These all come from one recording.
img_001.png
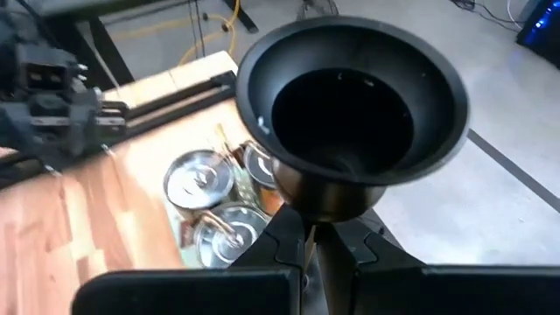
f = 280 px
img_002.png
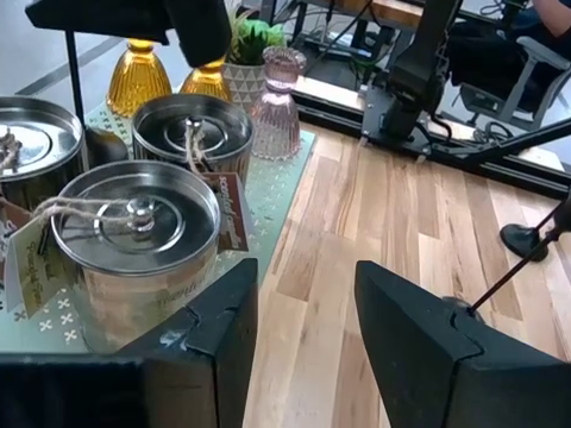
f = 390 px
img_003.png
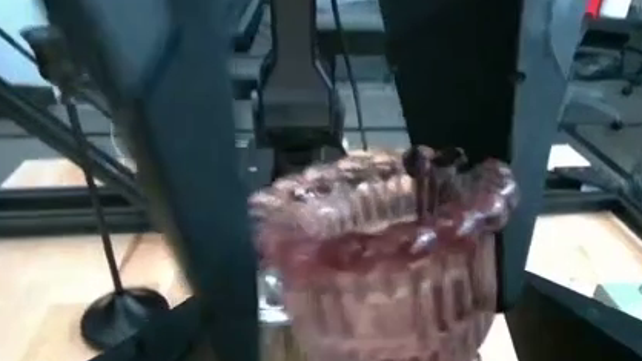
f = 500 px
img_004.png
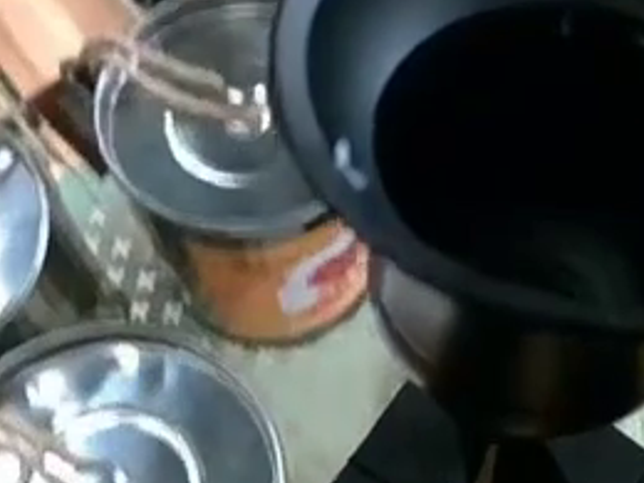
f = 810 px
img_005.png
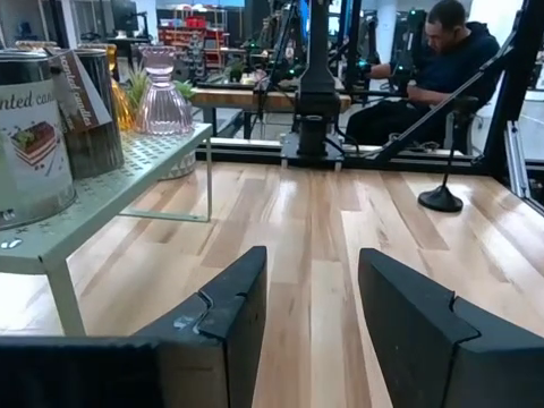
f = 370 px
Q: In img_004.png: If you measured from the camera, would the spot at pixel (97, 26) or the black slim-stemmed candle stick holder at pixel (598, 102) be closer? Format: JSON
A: {"estimate": "black slim-stemmed candle stick holder at pixel (598, 102)"}
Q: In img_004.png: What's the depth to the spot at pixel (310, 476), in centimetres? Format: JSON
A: {"estimate_cm": 25.3}
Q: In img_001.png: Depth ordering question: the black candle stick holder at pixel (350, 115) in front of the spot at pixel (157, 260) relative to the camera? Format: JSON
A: {"estimate": true}
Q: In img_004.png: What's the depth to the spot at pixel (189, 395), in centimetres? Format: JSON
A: {"estimate_cm": 18.0}
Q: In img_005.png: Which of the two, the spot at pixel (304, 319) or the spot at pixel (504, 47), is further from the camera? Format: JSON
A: {"estimate": "spot at pixel (504, 47)"}
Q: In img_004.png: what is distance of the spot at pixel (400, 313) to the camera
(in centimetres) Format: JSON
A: {"estimate_cm": 7.6}
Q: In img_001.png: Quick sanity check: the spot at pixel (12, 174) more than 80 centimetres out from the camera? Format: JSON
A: {"estimate": false}
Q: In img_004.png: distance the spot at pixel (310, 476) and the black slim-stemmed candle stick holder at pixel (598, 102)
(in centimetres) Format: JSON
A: {"estimate_cm": 19.5}
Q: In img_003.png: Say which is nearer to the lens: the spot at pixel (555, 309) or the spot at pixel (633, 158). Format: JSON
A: {"estimate": "spot at pixel (555, 309)"}
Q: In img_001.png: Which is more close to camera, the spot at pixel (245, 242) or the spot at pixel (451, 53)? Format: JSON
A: {"estimate": "spot at pixel (245, 242)"}
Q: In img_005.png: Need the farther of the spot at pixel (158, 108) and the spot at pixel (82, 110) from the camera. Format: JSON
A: {"estimate": "spot at pixel (158, 108)"}
